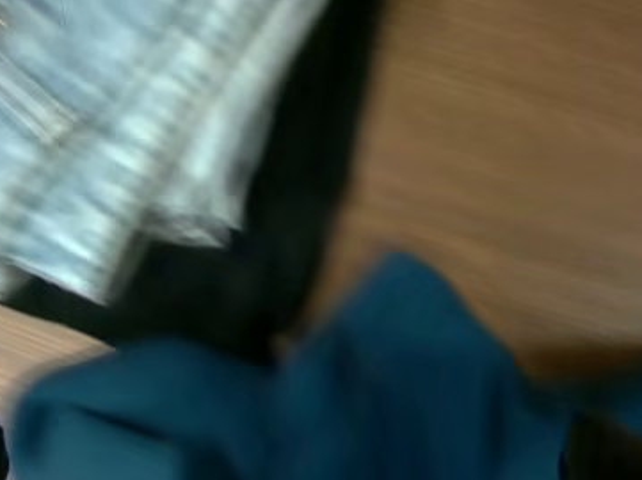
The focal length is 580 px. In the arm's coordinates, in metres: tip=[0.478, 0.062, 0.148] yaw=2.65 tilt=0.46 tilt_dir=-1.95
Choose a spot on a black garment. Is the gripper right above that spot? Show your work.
Black garment: at (221, 296)
Spot straight below the gripper: (304, 308)
Offset right in the image ≈ -0.032 m
Offset up in the image ≈ 0.008 m
Image right, in the arm's axes = (cos(yaw), sin(yaw)) = (cos(2.65), sin(2.65)) = (-0.882, 0.472)
Image up, in the arm's axes = (-sin(yaw), cos(yaw)) = (-0.472, -0.882)
Move = offset right × image right + offset up × image up = -0.032 × (-0.882, 0.472) + 0.008 × (-0.472, -0.882) = (0.024, -0.022) m
Target = tip + move = (0.478, 0.062) + (0.024, -0.022) = (0.502, 0.040) m
Length of the move = √(0.024² + (-0.022)²) = 0.033 m
Lined up (within 0.02 m)? 0.033 ≥ 0.02, so no
